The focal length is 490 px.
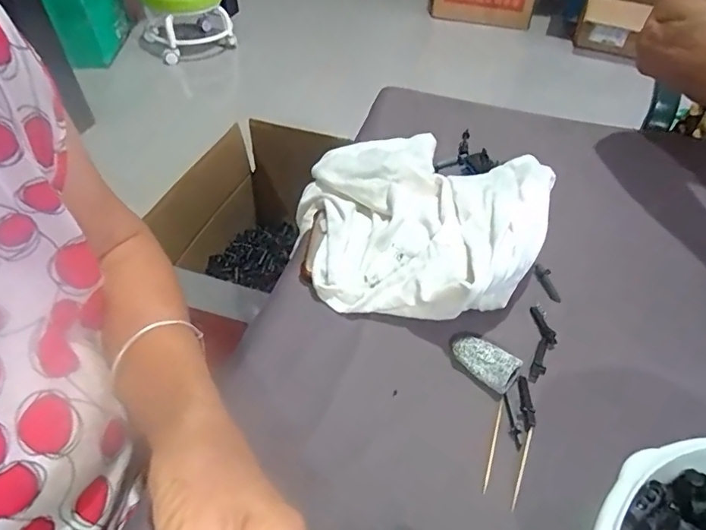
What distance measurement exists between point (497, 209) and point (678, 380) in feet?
0.582

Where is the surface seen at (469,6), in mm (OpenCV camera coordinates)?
(463, -1024, 1891)

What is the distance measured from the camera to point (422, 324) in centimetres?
35.4

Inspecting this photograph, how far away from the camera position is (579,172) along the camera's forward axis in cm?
49.3

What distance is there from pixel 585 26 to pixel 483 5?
0.394 meters

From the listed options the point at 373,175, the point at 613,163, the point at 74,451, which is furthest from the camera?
the point at 613,163

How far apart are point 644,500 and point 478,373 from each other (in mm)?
124

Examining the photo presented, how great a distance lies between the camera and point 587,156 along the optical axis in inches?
19.94

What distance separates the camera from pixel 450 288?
325 mm

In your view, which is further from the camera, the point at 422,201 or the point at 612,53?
the point at 612,53

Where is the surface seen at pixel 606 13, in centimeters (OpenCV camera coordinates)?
(86.9, -86.2, 159.2)

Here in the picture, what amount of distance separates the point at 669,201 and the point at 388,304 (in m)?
0.316

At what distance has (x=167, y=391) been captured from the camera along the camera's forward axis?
0.869ft

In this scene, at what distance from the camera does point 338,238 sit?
395 mm

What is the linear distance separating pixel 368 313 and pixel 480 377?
0.308 ft

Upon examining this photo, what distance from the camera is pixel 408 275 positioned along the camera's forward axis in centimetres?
35.0

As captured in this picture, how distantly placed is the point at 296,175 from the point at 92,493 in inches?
28.49

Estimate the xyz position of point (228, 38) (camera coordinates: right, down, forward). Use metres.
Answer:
(-0.422, -0.778, 1.711)

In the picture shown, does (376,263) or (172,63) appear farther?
(172,63)

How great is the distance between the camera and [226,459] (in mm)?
240

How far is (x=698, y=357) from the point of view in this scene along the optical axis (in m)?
0.335

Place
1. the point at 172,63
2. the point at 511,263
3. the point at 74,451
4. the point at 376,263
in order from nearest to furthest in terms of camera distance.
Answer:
the point at 74,451 → the point at 511,263 → the point at 376,263 → the point at 172,63

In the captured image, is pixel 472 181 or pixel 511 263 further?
pixel 472 181
